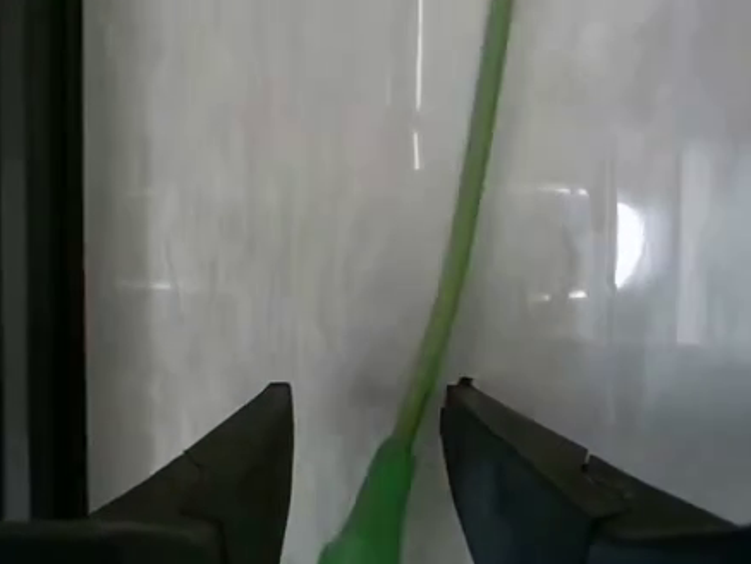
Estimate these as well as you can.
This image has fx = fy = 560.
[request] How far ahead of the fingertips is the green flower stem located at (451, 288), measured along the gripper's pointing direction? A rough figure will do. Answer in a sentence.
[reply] Counting only the direction the gripper points, the green flower stem located at (451, 288) is ahead of the jaw tips by 0.01 m.
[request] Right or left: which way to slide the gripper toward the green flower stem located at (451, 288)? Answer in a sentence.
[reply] Relative to my fingers, the green flower stem located at (451, 288) is on my right.
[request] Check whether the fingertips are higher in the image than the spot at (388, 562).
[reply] Yes.
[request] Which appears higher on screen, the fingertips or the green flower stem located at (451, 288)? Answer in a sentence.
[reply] In the 2D image, the green flower stem located at (451, 288) appears higher than the fingertips.
